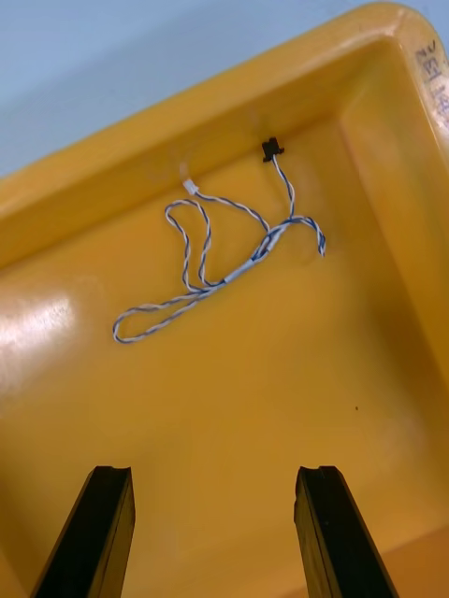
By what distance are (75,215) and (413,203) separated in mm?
173

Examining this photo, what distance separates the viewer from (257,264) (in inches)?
8.75

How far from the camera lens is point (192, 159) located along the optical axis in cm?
18.7

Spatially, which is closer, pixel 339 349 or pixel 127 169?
pixel 127 169

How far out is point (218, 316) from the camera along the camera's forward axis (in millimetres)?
224

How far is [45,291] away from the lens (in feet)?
0.731

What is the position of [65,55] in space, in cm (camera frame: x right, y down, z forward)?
(-8.9, -14.3, 21.5)

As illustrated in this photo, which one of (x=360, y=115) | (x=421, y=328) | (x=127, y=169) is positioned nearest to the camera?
(x=127, y=169)

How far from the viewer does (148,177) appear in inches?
7.32

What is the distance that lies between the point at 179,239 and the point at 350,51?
12.4 centimetres

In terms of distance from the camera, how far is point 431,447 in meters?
0.232

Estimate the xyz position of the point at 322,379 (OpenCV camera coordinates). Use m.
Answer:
(0.065, 0.050, 0.228)

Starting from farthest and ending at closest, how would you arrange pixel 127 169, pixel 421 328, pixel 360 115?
pixel 421 328 → pixel 360 115 → pixel 127 169

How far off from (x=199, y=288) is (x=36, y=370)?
11.3 cm

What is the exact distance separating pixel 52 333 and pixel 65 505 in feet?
0.369

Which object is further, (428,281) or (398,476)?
(398,476)

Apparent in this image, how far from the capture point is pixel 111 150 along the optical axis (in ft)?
0.499

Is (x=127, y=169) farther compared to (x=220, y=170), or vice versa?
(x=220, y=170)

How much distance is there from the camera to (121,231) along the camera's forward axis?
22.1cm

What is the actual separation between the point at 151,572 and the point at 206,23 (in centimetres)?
34.3

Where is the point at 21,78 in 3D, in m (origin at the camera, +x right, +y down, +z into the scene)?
(-0.115, -0.131, 0.216)

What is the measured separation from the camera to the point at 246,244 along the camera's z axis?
0.221 m

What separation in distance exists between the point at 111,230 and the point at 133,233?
13 mm
